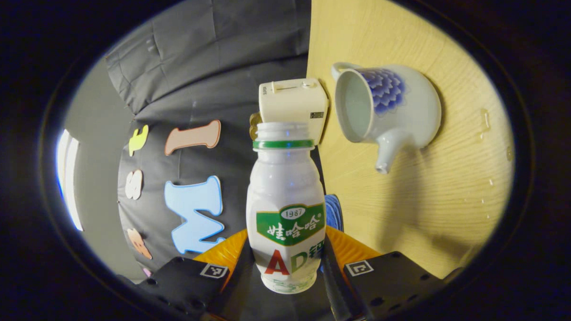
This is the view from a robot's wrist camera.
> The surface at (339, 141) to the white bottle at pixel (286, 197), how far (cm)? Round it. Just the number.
29
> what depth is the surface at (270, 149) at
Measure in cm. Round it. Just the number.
9
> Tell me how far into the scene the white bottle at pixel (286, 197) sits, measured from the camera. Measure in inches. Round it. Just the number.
3
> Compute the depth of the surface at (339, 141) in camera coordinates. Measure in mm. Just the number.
338
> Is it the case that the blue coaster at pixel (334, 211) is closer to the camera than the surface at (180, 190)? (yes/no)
yes
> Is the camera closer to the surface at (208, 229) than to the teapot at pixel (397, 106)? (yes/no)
no
